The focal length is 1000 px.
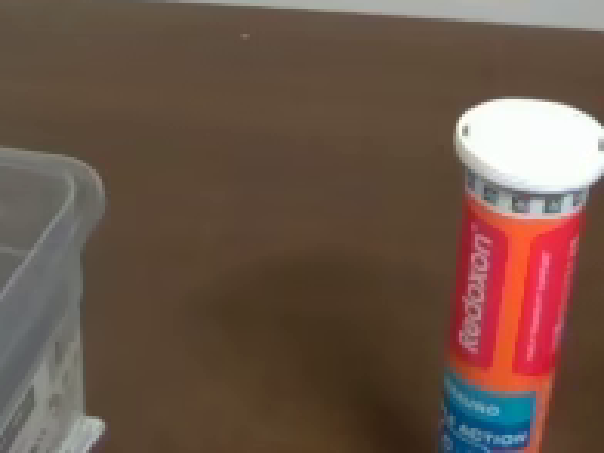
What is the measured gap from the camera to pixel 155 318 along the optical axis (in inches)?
14.96

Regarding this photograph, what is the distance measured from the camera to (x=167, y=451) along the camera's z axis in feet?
1.074

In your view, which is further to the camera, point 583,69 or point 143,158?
point 583,69

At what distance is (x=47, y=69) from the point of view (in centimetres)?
54.3

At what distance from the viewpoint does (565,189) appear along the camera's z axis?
215 mm

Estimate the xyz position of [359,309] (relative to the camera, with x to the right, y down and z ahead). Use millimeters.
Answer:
(21, 30, 385)

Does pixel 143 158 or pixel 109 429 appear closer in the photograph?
pixel 109 429

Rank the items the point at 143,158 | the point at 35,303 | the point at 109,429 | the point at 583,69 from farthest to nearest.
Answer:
the point at 583,69 → the point at 143,158 → the point at 109,429 → the point at 35,303

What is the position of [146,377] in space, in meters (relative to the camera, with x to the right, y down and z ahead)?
(-0.054, 0.051, 0.354)

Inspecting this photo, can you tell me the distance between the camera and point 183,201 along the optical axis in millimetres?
441

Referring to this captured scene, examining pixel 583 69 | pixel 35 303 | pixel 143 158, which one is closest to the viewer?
pixel 35 303

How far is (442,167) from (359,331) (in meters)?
0.123

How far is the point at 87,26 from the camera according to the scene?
589 millimetres

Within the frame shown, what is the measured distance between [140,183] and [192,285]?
0.077 meters

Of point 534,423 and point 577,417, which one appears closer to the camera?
point 534,423

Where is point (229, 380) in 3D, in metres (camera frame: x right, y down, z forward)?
(-0.025, 0.052, 0.354)

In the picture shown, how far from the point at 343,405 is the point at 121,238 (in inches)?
5.04

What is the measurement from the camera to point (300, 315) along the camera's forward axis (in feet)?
1.251

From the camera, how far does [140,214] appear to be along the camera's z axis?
434 millimetres

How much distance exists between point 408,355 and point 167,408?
3.42 inches

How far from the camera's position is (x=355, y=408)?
34.5 centimetres

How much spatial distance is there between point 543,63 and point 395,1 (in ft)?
0.325

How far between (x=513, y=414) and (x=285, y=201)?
0.661 ft
